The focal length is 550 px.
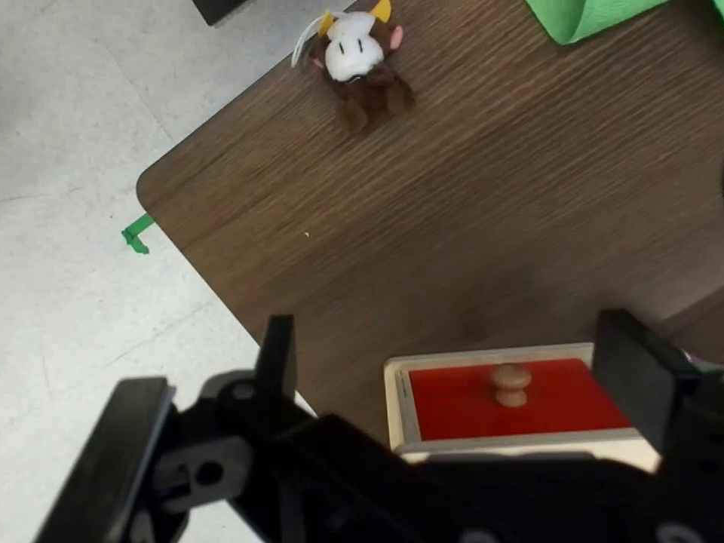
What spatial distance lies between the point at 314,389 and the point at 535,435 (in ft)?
0.545

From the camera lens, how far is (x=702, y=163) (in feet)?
1.125

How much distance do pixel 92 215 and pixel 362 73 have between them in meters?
0.982

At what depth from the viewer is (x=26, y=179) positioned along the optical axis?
1097 mm

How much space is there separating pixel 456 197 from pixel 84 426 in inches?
48.09

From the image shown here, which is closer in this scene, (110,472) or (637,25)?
(110,472)

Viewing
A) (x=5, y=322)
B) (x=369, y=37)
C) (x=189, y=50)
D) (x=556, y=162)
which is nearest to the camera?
(x=369, y=37)

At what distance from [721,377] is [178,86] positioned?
1.077m

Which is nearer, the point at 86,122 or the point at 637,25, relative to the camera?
the point at 637,25

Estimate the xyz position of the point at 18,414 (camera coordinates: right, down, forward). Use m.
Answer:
(-0.792, 0.330, 1.262)

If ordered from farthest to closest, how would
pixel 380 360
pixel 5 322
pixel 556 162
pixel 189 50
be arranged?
1. pixel 5 322
2. pixel 189 50
3. pixel 380 360
4. pixel 556 162

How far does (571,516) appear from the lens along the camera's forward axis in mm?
81

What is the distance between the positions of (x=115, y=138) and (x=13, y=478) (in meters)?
0.875

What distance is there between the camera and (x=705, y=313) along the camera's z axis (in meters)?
0.372

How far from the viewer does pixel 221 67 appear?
1.022 metres

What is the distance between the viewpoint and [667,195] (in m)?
0.350

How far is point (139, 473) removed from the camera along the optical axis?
86mm

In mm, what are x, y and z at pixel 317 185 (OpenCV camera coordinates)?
(-29, -55, 355)

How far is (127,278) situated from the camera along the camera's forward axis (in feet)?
3.800

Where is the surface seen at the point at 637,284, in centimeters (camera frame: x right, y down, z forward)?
(18.2, 0.9, 36.8)

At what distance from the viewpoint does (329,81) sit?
1.069 feet

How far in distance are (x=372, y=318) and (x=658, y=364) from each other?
264 millimetres

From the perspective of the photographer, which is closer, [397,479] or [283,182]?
[397,479]
